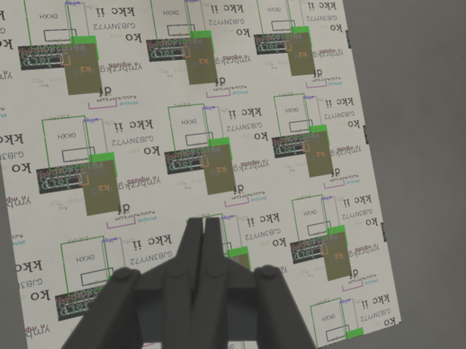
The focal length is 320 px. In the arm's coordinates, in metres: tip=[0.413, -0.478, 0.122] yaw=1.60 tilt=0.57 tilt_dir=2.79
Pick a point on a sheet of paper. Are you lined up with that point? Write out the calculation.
Sheet of paper: pixel (185, 145)
Going straight down, the gripper lands at: (189, 228)
Offset right in the picture ≈ -0.003 m
Offset up in the picture ≈ 0.047 m
Picture right, in the arm's axes = (cos(yaw), sin(yaw)) = (cos(1.60), sin(1.60)) = (-0.029, 1.000)
Picture up, in the arm's axes = (-sin(yaw), cos(yaw)) = (-1.000, -0.029)
Move = offset right * picture right + offset up * picture up = -0.003 * (-0.029, 1.000) + 0.047 * (-1.000, -0.029) = (-0.047, -0.004) m
Target = tip + move = (0.413, -0.478) + (-0.047, -0.004) = (0.366, -0.482) m
Length of the move = sqrt((-0.047)^2 + (-0.004)^2) = 0.047 m
Lined up (within 0.02 m)? 0.047 >= 0.02, so no
